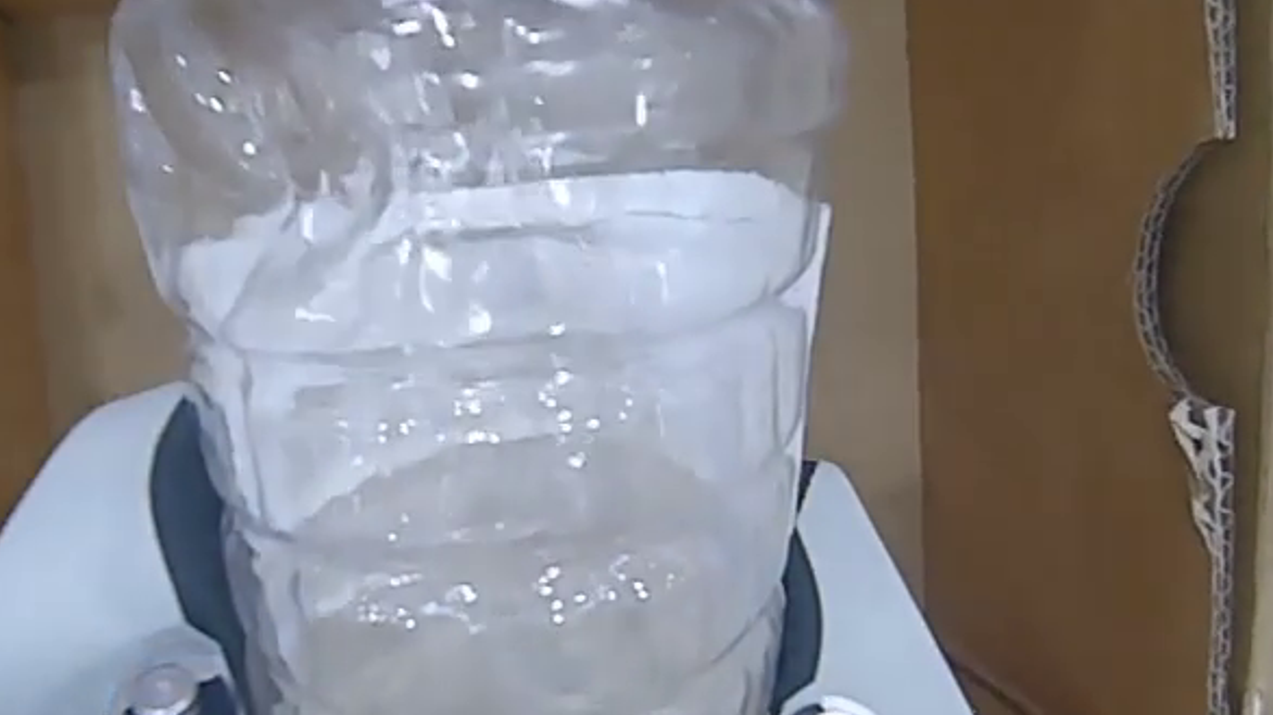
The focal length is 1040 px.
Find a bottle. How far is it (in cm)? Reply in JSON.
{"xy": [474, 92], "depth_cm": 7.6}
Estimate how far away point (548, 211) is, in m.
0.08
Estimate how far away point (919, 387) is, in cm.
32.4
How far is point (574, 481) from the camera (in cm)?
8.6
